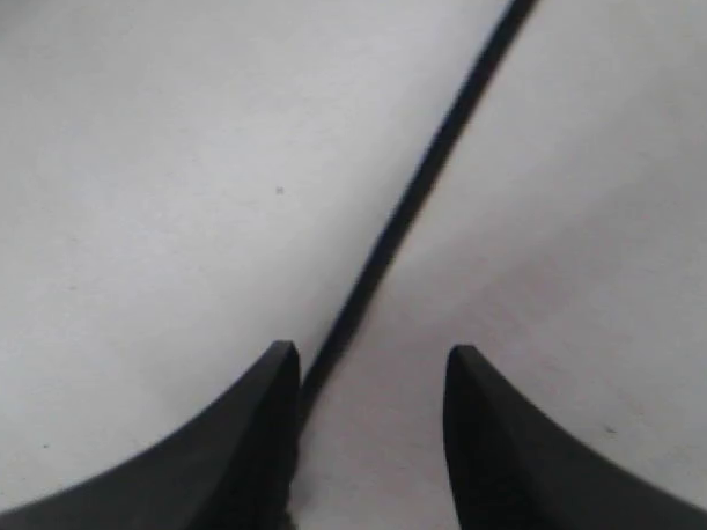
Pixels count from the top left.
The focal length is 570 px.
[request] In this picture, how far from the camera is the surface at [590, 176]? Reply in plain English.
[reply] The camera is separated from the surface at [590, 176] by 6.6 in.
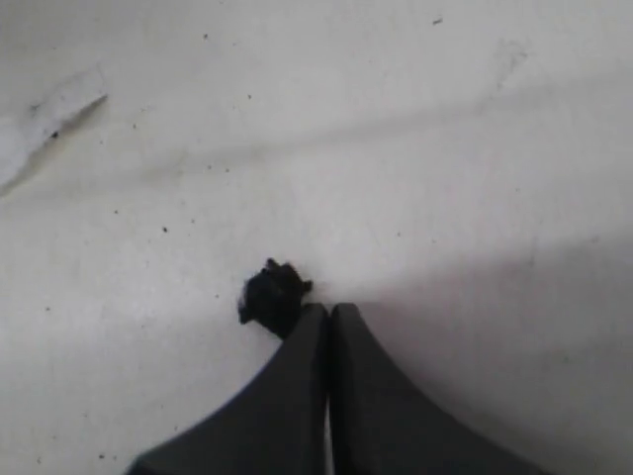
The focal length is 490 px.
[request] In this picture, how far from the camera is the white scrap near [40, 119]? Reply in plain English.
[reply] The camera is separated from the white scrap near [40, 119] by 5.6 in.
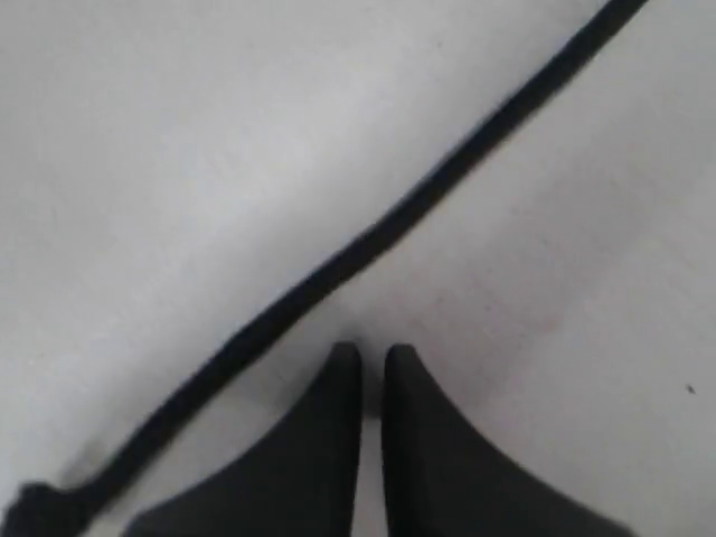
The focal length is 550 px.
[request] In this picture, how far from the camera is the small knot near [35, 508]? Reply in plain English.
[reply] The camera is separated from the small knot near [35, 508] by 4.6 in.
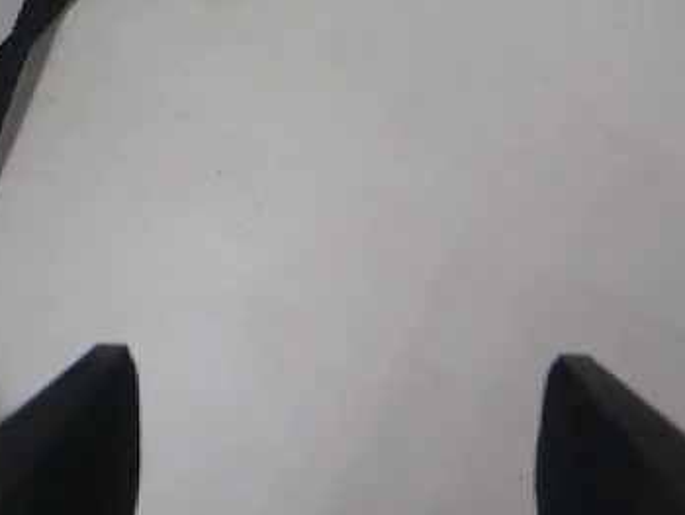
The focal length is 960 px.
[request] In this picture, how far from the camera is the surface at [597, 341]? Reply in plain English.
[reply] The camera is separated from the surface at [597, 341] by 9.8 in.
